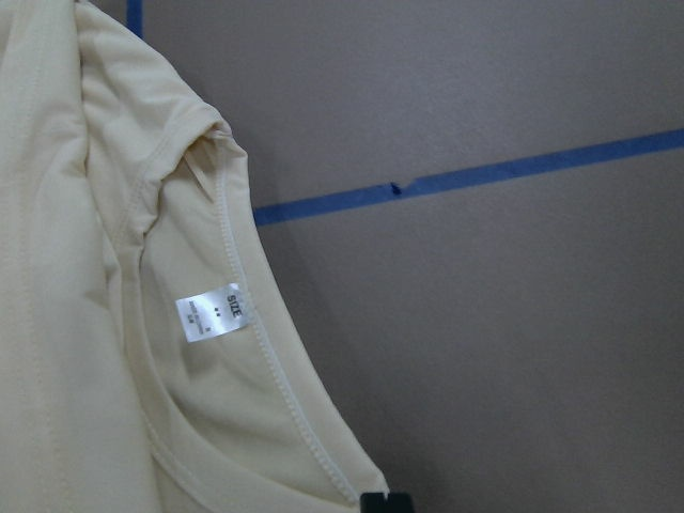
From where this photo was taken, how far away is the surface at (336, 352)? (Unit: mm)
Estimated at 210 millimetres.
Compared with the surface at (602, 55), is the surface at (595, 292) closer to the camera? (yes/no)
yes
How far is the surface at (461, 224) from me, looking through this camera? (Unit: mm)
It's roughly 231 millimetres from the lens.
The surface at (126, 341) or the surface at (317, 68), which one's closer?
The surface at (126, 341), by the look of it.
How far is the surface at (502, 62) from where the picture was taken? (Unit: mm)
The surface at (502, 62) sits about 265 millimetres away.
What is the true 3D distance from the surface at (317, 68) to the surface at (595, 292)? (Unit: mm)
About 181 millimetres, straight-line.
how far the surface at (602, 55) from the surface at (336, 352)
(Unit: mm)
Approximately 211 millimetres.
